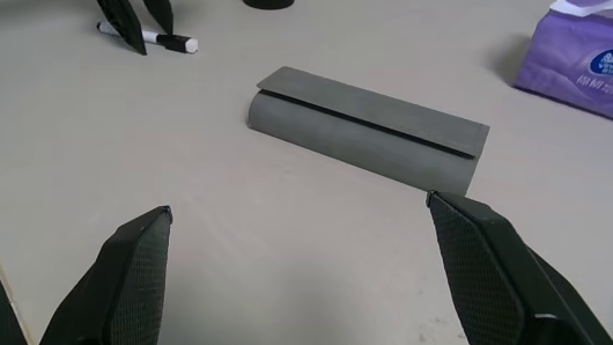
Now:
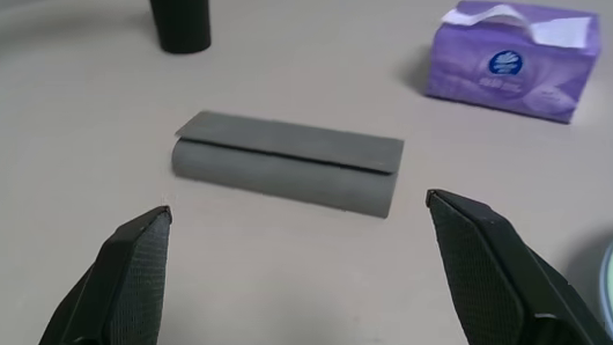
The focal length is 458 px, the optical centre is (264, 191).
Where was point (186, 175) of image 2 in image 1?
[262, 129]
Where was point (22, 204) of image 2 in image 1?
[100, 132]
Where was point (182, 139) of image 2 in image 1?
[262, 91]
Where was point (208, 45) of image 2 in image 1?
[291, 3]
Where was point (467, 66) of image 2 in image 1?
[568, 61]
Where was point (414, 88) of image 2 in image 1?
[501, 78]
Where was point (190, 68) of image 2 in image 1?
[271, 25]
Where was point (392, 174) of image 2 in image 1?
[474, 158]
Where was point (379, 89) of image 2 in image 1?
[465, 73]
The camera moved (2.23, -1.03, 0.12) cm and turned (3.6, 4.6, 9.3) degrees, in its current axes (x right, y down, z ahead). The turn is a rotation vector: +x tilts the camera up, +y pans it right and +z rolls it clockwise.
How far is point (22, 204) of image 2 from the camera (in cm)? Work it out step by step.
Same point in image 1: (100, 132)
Lens distortion: small
Corrected for the turn = (100, 132) rotated by (-3.6, -4.6, -9.3) degrees = (53, 190)
Disparity in x = 53 - 22 = 31 px
Pixels from centre = 53 - 264 = -211 px
Depth = (focal length * move right - pixels from centre * move ahead) / disparity = (458 * 2.23 - (-211) * 0.12) / 31 = (1021.34 - (-25.32)) / 31 = 1046.66 / 31 = 33.8 cm
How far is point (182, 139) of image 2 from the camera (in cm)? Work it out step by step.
Same point in image 1: (262, 91)
Lens distortion: small
Corrected for the turn = (262, 91) rotated by (-3.6, -4.6, -9.3) degrees = (212, 125)
Disparity in x = 212 - 182 = 30 px
Pixels from centre = 212 - 264 = -52 px
Depth = (focal length * move right - pixels from centre * move ahead) / disparity = (458 * 2.23 - (-52) * 0.12) / 30 = (1021.34 - (-6.24)) / 30 = 1027.58 / 30 = 34.3 cm
